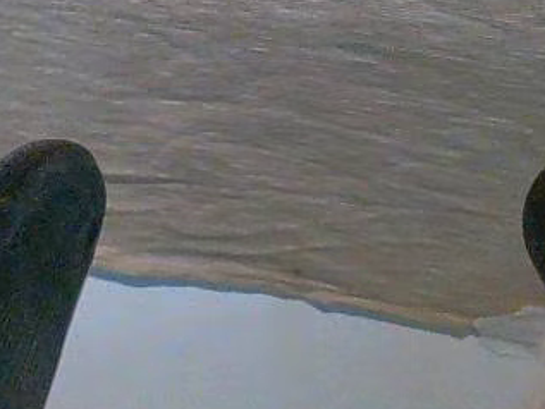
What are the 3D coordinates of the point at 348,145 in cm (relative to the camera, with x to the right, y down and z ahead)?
(3.6, -2.8, 32.6)

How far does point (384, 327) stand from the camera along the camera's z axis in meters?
0.422

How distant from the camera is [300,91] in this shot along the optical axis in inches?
12.18

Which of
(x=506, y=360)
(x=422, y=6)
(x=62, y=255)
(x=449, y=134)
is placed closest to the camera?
(x=62, y=255)

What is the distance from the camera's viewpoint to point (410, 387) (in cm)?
45.6

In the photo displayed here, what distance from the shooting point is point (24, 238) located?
74 millimetres

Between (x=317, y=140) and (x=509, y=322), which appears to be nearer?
(x=317, y=140)

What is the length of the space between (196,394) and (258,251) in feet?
0.498

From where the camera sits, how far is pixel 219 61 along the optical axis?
305mm

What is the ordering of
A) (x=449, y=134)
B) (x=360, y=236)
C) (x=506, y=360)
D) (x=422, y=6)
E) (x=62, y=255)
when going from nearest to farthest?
1. (x=62, y=255)
2. (x=422, y=6)
3. (x=449, y=134)
4. (x=360, y=236)
5. (x=506, y=360)

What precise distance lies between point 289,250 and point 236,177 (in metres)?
0.056

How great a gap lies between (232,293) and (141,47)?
6.76 inches

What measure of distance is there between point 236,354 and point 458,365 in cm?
13.7

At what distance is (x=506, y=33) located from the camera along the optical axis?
27.7 cm

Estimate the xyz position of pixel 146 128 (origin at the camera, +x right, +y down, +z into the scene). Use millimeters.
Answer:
(-61, -37, 336)

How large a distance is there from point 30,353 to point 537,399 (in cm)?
42.9

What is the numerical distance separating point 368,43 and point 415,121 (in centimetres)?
4.4

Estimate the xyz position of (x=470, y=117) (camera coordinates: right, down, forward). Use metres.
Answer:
(0.087, -0.038, 0.306)

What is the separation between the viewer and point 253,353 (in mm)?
453

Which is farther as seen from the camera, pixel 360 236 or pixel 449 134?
pixel 360 236

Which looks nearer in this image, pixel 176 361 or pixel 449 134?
pixel 449 134

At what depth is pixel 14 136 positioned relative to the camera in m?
0.351

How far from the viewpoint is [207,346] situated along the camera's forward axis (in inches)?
17.92
